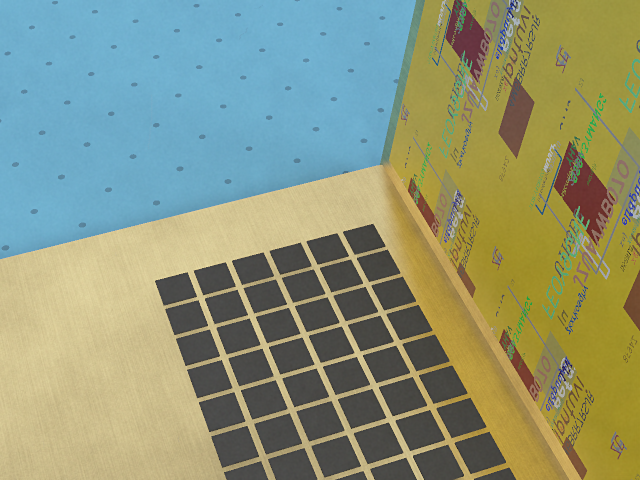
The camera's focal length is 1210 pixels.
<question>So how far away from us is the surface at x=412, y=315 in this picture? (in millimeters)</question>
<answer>approx. 558 millimeters</answer>
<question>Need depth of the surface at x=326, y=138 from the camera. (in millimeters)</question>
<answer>approx. 665 millimeters</answer>
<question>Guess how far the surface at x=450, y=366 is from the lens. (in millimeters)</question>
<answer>approx. 537 millimeters</answer>
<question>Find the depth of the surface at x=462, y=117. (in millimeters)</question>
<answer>approx. 540 millimeters</answer>
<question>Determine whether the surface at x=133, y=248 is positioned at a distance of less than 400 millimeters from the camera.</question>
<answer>no</answer>
